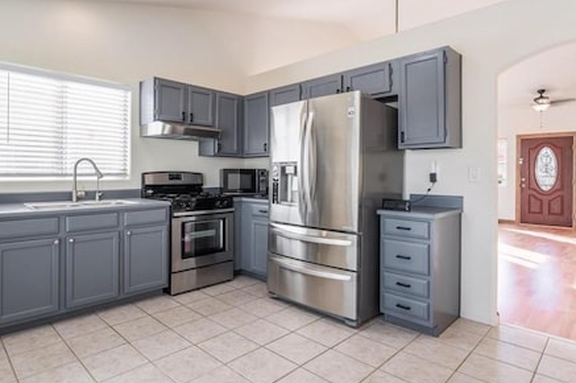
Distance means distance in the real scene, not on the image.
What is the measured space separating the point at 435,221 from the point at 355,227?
0.58m

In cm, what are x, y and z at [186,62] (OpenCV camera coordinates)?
(-124, -156, 424)

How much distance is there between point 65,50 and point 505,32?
3842 millimetres

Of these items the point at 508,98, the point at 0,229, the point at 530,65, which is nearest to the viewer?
the point at 0,229

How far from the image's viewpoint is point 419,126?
3.16 metres

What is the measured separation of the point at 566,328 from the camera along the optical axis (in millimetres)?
3224

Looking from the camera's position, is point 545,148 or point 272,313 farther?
point 545,148

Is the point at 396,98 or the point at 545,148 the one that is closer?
the point at 396,98

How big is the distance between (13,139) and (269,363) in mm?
2855

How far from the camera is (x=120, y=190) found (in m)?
3.69

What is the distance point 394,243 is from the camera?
306 cm

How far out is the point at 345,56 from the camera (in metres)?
3.98

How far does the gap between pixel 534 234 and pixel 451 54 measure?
6050mm

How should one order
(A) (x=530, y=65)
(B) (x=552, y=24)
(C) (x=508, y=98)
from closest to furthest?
(B) (x=552, y=24) → (A) (x=530, y=65) → (C) (x=508, y=98)

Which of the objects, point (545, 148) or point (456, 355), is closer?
point (456, 355)

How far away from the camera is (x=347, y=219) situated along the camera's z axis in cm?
303

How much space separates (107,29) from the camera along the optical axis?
350 centimetres

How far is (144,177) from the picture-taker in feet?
12.7

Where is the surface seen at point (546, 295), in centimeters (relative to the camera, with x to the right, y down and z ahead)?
(252, 101, 403)

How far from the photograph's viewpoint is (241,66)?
191 inches

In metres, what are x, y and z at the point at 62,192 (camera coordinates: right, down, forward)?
(-2.17, 0.00, 3.28)

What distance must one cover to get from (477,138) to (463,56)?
2.30 ft

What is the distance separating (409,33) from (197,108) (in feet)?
7.46
